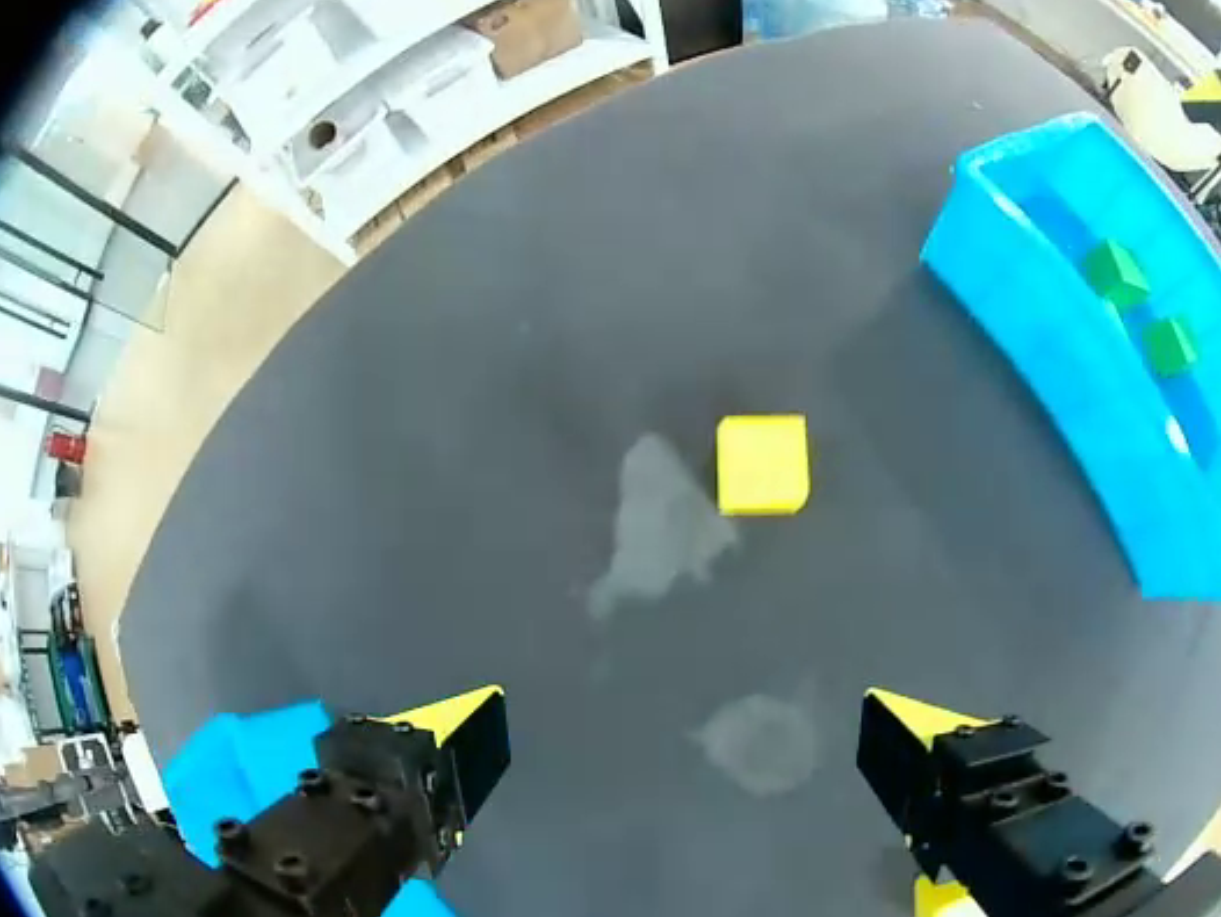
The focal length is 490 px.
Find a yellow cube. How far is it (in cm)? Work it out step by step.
Location: (760, 449)
Edges: (763, 416), (763, 514)
Size in the image = 514 − 416 = 98 px
Real size ≈ 3.5 cm
Depth = focal length × real size ÷ size in the image = 490 × 3.5 ÷ 98 = 17.5 cm
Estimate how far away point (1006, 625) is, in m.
0.184
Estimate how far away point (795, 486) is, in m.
0.169
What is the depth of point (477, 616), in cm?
20.4
